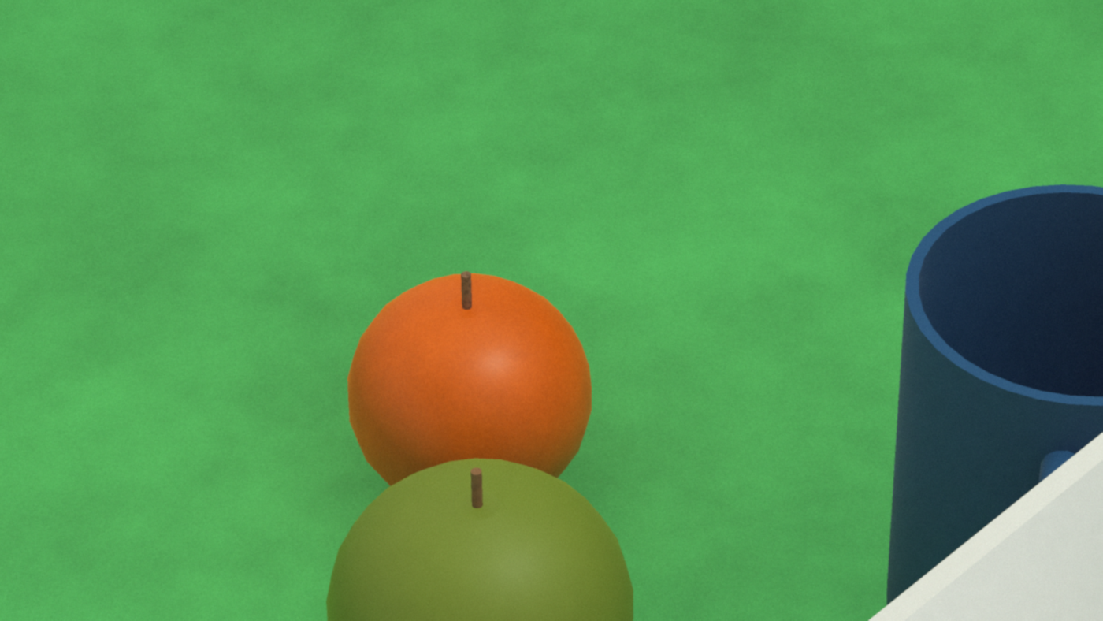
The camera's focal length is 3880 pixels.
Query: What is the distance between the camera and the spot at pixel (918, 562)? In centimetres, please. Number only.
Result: 92
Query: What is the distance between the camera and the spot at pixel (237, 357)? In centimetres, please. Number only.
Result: 103
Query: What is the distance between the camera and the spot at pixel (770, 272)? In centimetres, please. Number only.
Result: 105
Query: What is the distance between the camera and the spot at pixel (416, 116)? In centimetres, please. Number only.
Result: 111
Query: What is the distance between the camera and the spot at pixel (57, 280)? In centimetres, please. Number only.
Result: 105
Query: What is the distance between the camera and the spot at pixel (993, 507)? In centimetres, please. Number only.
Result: 89
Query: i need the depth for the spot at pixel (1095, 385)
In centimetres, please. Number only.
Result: 95
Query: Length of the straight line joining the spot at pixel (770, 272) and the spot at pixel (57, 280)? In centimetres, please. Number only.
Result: 19
